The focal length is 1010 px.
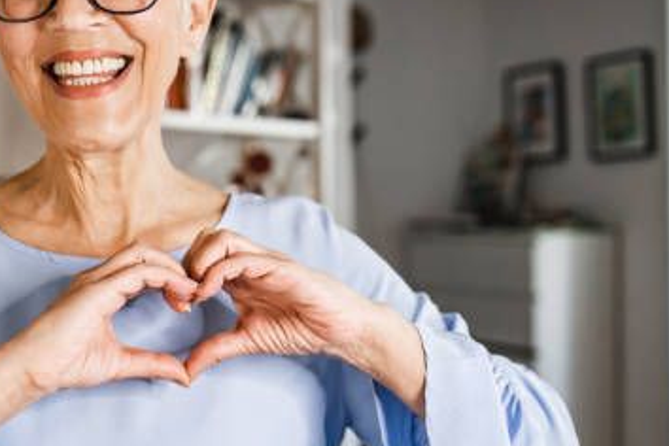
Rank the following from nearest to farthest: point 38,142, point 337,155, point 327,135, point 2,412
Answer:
point 2,412 < point 38,142 < point 327,135 < point 337,155

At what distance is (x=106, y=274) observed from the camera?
0.72 meters

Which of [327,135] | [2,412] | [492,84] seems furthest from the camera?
[492,84]

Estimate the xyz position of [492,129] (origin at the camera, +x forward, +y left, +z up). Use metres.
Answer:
(4.71, -0.72, 0.43)

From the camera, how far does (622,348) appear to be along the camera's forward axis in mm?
4164

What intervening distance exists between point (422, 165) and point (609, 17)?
3.30ft

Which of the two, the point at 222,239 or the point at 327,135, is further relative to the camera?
the point at 327,135

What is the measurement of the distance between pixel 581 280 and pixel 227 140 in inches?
76.7

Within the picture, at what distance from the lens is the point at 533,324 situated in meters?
3.89

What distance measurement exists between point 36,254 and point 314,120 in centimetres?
173

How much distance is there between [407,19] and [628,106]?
3.43 ft

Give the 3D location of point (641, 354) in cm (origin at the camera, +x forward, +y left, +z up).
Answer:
(410, -121, -52)

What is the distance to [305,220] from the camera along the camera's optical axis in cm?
93

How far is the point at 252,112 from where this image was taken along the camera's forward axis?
2.45m

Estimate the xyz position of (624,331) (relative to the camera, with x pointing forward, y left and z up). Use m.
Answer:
(4.16, -1.16, -0.44)

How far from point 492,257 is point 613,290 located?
1.74ft

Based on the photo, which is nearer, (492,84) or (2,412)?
(2,412)

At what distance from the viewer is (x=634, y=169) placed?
13.5 ft

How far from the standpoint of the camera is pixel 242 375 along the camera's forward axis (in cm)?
87

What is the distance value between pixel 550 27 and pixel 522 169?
629mm

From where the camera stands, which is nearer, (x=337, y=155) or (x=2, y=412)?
(x=2, y=412)

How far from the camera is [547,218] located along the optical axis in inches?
167

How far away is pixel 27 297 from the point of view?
841 mm
